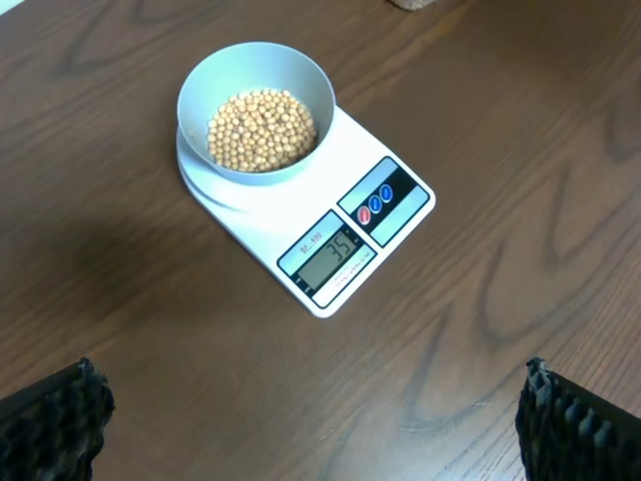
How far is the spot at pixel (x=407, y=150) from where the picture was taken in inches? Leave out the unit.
16.5
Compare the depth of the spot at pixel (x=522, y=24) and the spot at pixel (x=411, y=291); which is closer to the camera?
spot at pixel (x=411, y=291)
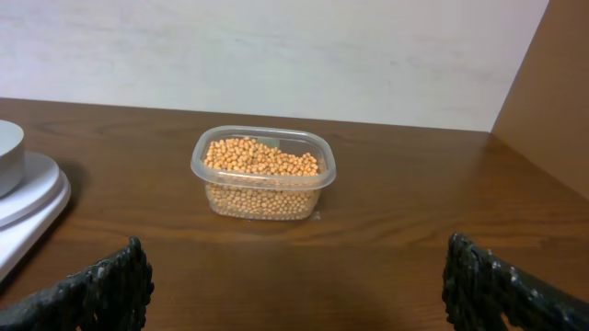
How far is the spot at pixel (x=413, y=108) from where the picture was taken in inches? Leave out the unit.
25.3
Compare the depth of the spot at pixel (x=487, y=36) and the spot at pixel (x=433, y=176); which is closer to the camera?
spot at pixel (x=433, y=176)
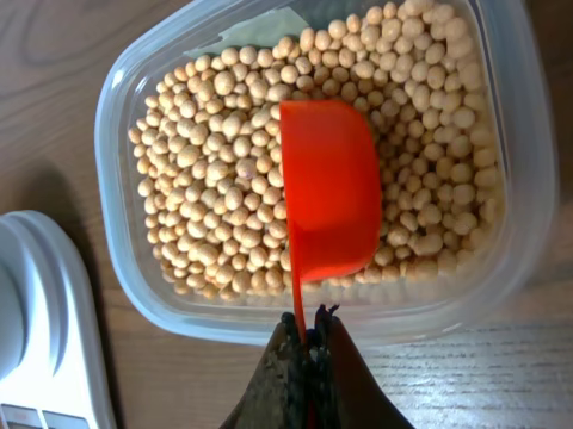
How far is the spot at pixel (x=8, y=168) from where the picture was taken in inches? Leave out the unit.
14.4
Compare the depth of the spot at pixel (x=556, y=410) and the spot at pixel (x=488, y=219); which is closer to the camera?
spot at pixel (x=488, y=219)
